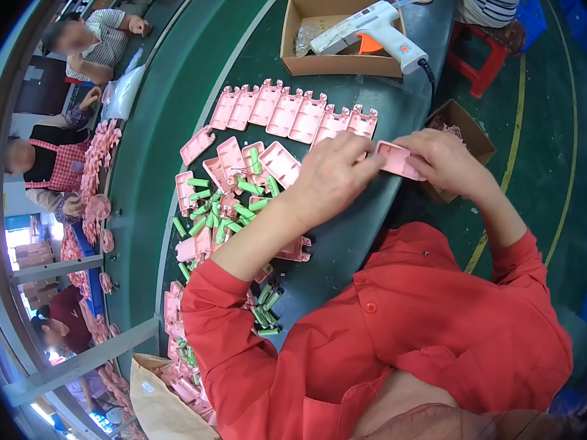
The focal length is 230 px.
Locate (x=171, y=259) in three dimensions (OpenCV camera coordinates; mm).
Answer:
(-310, 100, 507)

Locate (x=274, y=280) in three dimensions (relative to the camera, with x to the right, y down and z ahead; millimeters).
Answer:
(-37, 114, 414)

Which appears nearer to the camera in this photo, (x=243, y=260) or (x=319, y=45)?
(x=243, y=260)

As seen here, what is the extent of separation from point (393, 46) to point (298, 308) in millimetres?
479

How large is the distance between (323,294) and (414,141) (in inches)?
11.61

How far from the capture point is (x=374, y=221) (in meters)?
0.356

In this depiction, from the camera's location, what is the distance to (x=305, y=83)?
1.205ft

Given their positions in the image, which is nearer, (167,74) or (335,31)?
(335,31)

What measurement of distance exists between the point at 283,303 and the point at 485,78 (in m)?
1.488

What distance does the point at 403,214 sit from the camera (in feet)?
1.493

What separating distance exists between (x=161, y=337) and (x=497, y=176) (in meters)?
1.821

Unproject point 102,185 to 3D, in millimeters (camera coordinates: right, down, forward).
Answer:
(-814, -141, 695)

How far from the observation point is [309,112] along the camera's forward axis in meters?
0.361

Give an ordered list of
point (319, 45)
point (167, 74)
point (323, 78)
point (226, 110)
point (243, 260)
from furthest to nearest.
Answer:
1. point (167, 74)
2. point (226, 110)
3. point (323, 78)
4. point (319, 45)
5. point (243, 260)

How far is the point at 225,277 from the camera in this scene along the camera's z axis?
0.908 ft

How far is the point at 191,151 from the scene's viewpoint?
44.7 centimetres

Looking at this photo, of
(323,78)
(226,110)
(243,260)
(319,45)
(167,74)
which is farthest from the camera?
(167,74)

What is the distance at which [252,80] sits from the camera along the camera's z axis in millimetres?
395

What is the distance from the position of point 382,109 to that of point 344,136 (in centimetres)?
15.4

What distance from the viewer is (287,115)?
0.376 m

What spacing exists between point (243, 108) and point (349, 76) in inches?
8.31

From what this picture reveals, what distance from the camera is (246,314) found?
0.285 meters
